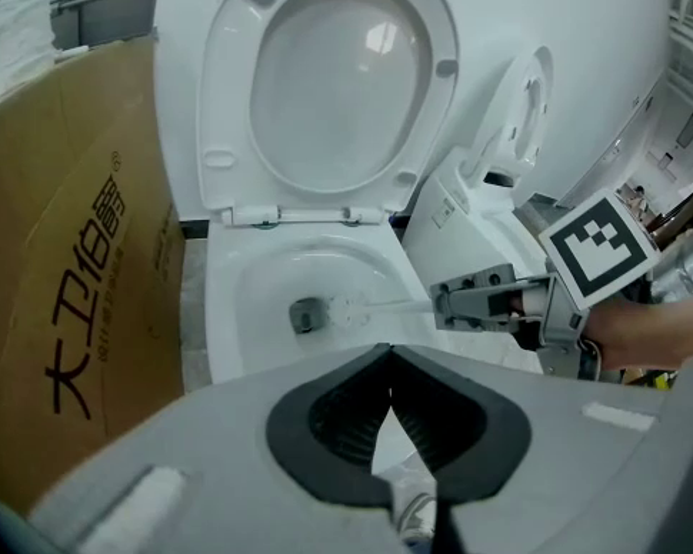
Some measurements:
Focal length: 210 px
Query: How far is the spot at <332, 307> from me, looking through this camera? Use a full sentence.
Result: From where the picture was taken, the spot at <332, 307> is about 0.521m away.
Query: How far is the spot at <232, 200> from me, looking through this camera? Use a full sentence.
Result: From where the picture was taken, the spot at <232, 200> is about 0.295m away.
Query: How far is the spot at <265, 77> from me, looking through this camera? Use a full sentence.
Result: From where the picture was taken, the spot at <265, 77> is about 0.183m away.
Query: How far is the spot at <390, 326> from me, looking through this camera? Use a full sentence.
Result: From where the picture was taken, the spot at <390, 326> is about 0.420m away.
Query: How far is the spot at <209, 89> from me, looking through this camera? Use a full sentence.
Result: From where the picture was taken, the spot at <209, 89> is about 0.168m away.
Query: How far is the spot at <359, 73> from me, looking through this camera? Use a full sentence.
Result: From where the picture was taken, the spot at <359, 73> is about 0.206m away.
